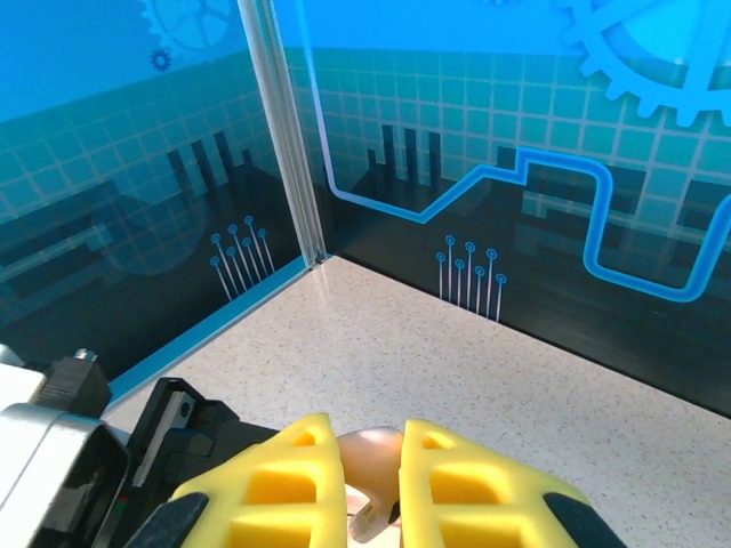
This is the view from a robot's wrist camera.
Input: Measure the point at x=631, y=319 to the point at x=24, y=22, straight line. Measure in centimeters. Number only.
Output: 82.2
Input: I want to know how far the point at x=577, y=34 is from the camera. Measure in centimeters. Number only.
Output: 45.1
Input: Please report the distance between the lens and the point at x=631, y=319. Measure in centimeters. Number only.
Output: 57.2
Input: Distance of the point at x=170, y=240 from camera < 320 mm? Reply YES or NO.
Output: NO
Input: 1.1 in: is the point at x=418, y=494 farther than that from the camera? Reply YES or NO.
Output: YES
